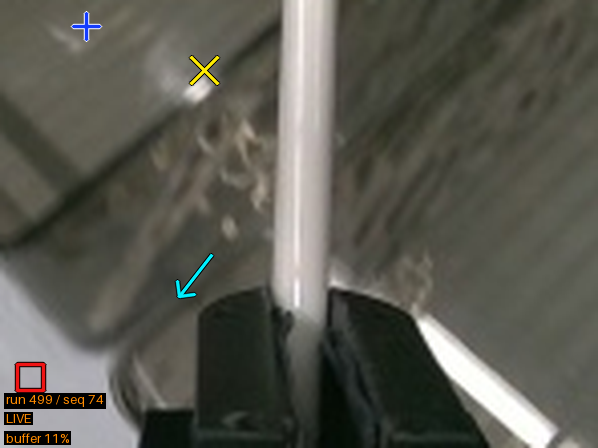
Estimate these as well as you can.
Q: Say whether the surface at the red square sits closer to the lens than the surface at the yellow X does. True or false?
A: true
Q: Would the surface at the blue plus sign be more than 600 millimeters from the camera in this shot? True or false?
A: false
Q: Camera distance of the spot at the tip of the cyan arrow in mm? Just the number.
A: 255
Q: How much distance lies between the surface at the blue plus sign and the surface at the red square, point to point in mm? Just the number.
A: 127
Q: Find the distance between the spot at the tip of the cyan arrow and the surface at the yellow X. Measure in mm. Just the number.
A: 80
